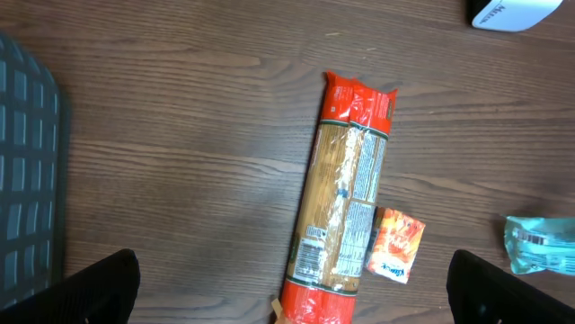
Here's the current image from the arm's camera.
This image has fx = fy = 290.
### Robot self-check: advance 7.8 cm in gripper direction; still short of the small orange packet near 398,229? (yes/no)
Yes

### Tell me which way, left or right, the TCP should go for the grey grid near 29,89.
Going by the photo, left.

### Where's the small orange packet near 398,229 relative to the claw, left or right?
Right, that's it.

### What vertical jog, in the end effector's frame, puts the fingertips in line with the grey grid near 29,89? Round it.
The gripper's vertical error to the grey grid near 29,89, expressed in its own frame, is 2 cm up.

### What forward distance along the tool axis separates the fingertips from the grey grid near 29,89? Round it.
17 cm ahead.

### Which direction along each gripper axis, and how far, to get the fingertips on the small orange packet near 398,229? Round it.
The gripper should go 12 cm to the right, 14 cm down and 20 cm forward.

